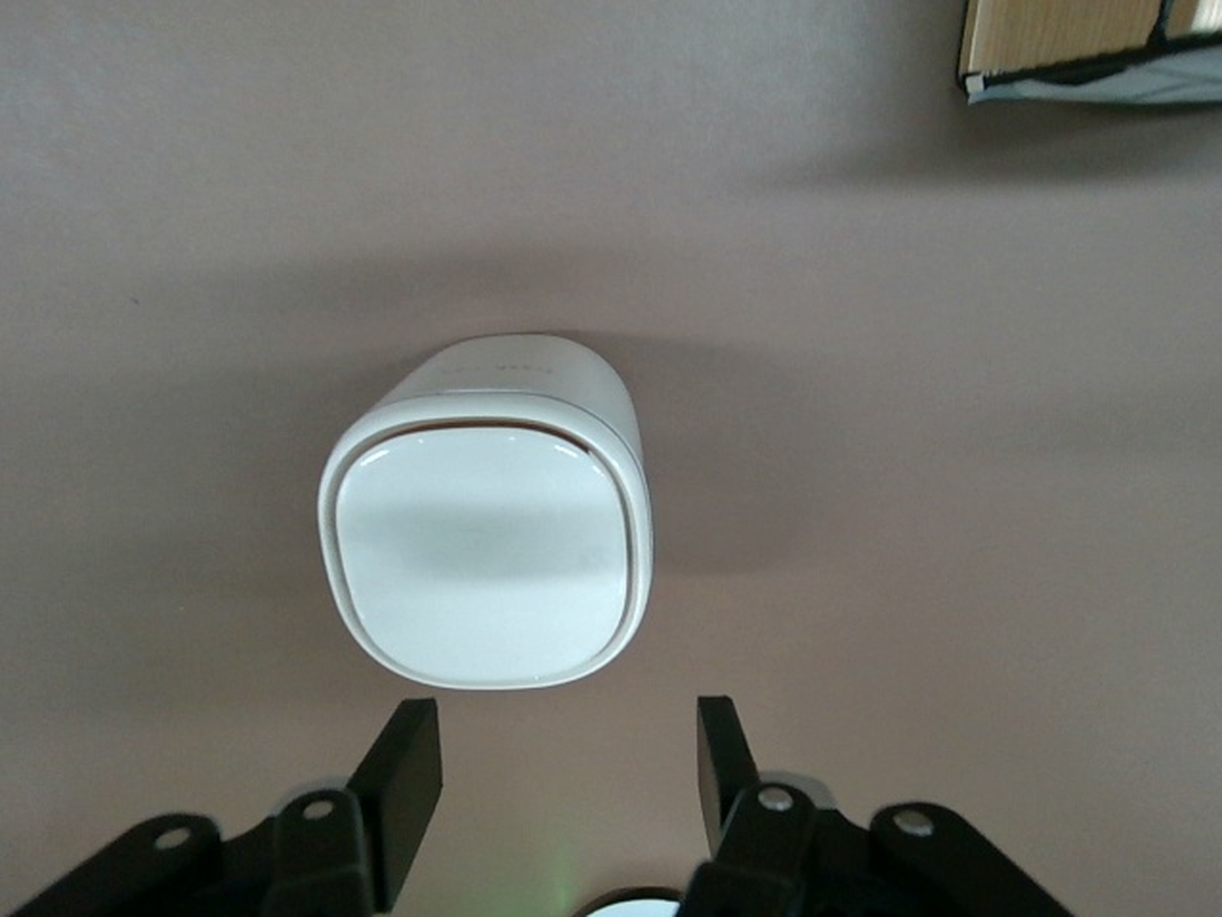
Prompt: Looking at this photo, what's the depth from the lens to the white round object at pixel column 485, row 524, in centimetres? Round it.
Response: 29 centimeters.

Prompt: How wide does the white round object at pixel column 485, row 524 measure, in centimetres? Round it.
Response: 13 centimeters.

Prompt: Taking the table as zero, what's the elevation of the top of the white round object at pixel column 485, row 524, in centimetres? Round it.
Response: 14 centimeters.

